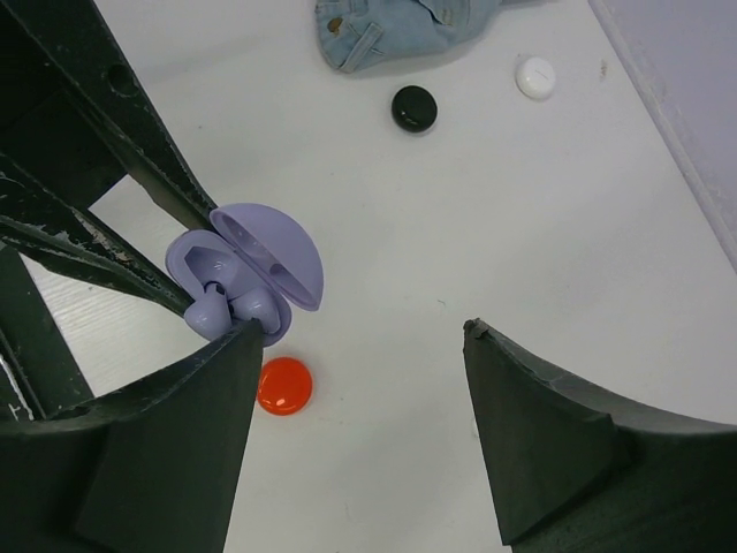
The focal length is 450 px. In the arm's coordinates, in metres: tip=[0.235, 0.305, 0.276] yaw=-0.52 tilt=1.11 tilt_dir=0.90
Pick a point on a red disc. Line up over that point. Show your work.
Red disc: pixel (285, 386)
Spot straight below the gripper: (281, 354)
Error right in the image ≈ 0.002 m
Error up in the image ≈ -0.028 m
Image right, in the arm's axes = (cos(yaw), sin(yaw)) = (cos(-0.52), sin(-0.52)) = (0.868, -0.497)
Image up, in the arm's axes = (-sin(yaw), cos(yaw)) = (0.497, 0.868)
Move = error right · image right + error up · image up = 0.002 · (0.868, -0.497) + (-0.028) · (0.497, 0.868) = (-0.012, -0.025) m
New position = tip + move = (0.235, 0.305) + (-0.012, -0.025) = (0.223, 0.280) m
Length of the move = √((-0.012)² + (-0.025)²) = 0.028 m
Already lined up (within 0.02 m)? 0.028 ≥ 0.02, so no
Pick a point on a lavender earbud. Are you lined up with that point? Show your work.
Lavender earbud: pixel (209, 316)
Spot straight below the gripper: (281, 354)
Error right in the image ≈ -0.049 m
Error up in the image ≈ 0.003 m
Image right, in the arm's axes = (cos(yaw), sin(yaw)) = (cos(-0.52), sin(-0.52)) = (0.868, -0.497)
Image up, in the arm's axes = (-sin(yaw), cos(yaw)) = (0.497, 0.868)
Move = error right · image right + error up · image up = -0.049 · (0.868, -0.497) + 0.003 · (0.497, 0.868) = (-0.041, 0.027) m
New position = tip + move = (0.235, 0.305) + (-0.041, 0.027) = (0.194, 0.332) m
Length of the move = √((-0.041)² + 0.027²) = 0.049 m
Lined up (within 0.02 m)? 0.049 ≥ 0.02, so no
